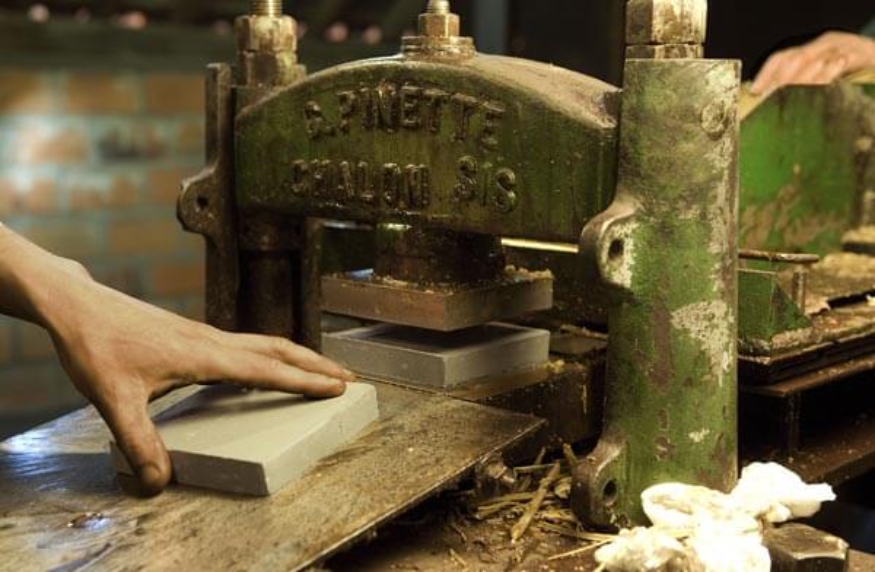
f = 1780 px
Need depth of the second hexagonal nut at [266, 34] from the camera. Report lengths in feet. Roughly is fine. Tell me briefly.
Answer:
Looking through the camera, the second hexagonal nut at [266, 34] is about 5 ft away.
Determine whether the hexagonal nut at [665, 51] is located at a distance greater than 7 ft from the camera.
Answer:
no
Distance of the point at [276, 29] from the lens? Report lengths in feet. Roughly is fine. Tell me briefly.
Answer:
In camera coordinates, the point at [276, 29] has a depth of 5 ft.
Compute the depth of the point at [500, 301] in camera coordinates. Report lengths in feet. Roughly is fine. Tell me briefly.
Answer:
From the lens, the point at [500, 301] is about 5 ft away.
